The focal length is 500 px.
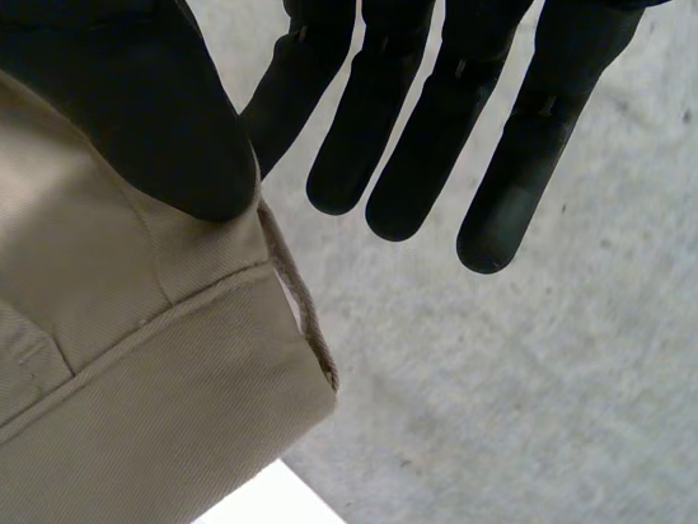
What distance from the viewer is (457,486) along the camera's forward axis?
0.587m

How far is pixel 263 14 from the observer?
587 millimetres

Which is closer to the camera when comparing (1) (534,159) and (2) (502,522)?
(1) (534,159)

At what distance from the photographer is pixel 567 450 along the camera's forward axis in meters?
0.564

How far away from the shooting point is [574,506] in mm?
566

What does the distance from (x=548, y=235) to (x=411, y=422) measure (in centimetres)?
26.4

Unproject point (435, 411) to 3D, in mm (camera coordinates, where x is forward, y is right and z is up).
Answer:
(586, 100, -173)

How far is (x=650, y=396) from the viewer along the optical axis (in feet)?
1.789

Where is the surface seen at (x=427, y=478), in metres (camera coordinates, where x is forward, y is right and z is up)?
(0.592, 0.092, -0.254)

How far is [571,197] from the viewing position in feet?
1.797

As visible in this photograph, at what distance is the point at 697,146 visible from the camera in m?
0.526

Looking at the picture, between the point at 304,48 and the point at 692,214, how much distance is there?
1.769ft

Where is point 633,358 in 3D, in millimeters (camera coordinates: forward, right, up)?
(546, 305, -103)

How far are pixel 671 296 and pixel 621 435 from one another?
0.159m

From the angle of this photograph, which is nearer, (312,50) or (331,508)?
(312,50)

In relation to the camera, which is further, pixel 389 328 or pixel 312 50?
pixel 389 328

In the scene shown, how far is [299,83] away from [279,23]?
51.3cm

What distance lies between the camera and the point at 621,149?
53.8 cm

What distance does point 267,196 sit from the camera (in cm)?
60.4

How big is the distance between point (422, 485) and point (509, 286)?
0.254 m

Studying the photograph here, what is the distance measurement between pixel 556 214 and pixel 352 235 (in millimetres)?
225
